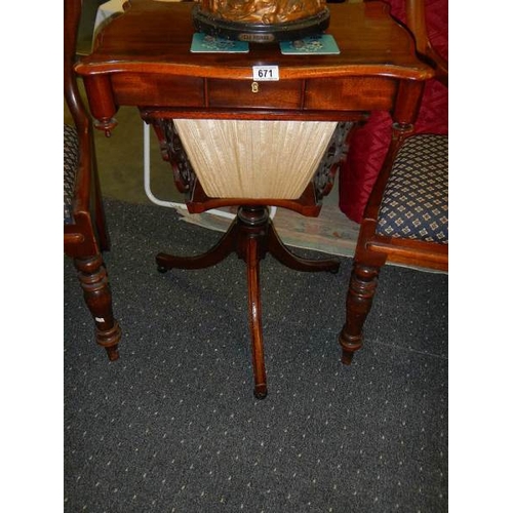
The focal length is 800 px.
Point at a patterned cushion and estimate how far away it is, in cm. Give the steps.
Location: (418, 191)
Opposite edges: (409, 238), (428, 134)
Apparent size = sqrt((428 - 409)^2 + (238 - 134)^2) = 106 px
Actual size ≈ 20.4 cm
Distance from the camera = focal length * actual size / apparent size = 800 * 20.4 / 106 = 154.0 cm
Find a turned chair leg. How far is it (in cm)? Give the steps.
Location: (100, 303)
Opposite edges: (87, 258), (115, 359)
Apparent size = sqrt((115 - 87)^2 + (359 - 258)^2) = 105 px
Actual size ≈ 21.5 cm
Distance from the camera = focal length * actual size / apparent size = 800 * 21.5 / 105 = 163.8 cm
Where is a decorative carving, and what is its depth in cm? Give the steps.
Location: (332, 159)
Opposite edges: (318, 197), (347, 122)
Apparent size = sqrt((347 - 318)^2 + (197 - 122)^2) = 80 px
Actual size ≈ 15.8 cm
Distance from the camera = focal length * actual size / apparent size = 800 * 15.8 / 80 = 158.0 cm
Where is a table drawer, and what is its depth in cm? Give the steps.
Location: (254, 97)
Opposite edges: (207, 93), (301, 94)
Apparent size = sqrt((301 - 207)^2 + (94 - 93)^2) = 94 px
Actual size ≈ 16.5 cm
Distance from the camera = focal length * actual size / apparent size = 800 * 16.5 / 94 = 140.4 cm
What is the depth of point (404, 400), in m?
1.72
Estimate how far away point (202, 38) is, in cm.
145.8
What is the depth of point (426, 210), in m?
1.53
